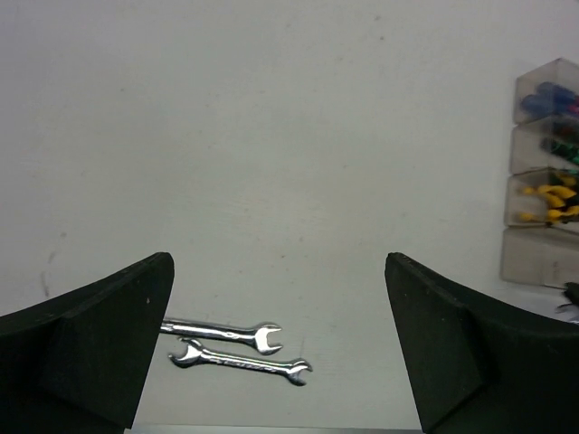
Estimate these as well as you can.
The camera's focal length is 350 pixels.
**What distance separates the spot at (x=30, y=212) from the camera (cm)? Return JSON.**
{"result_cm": 31.8}

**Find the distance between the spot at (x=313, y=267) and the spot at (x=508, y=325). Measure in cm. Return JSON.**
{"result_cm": 33.8}

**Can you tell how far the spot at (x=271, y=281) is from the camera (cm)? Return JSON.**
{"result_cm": 39.0}

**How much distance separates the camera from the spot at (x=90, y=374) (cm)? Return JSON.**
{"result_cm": 9.0}

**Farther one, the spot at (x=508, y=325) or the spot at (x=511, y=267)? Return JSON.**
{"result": "spot at (x=511, y=267)"}

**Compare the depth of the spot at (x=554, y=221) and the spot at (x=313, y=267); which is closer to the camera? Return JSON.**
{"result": "spot at (x=313, y=267)"}

